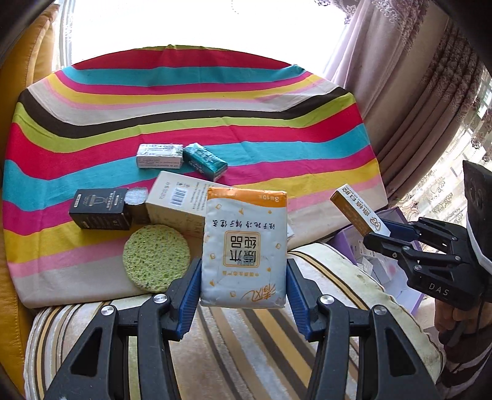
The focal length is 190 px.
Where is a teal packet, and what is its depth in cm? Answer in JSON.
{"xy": [197, 156], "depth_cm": 26.9}
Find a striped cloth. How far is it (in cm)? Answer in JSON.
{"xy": [286, 130], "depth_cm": 44.6}
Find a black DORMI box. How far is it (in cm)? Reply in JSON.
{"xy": [94, 209], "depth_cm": 17.0}
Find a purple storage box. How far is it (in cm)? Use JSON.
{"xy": [344, 241], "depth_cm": 28.1}
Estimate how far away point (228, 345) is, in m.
0.109
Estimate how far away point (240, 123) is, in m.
0.407
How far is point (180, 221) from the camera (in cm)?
19.9
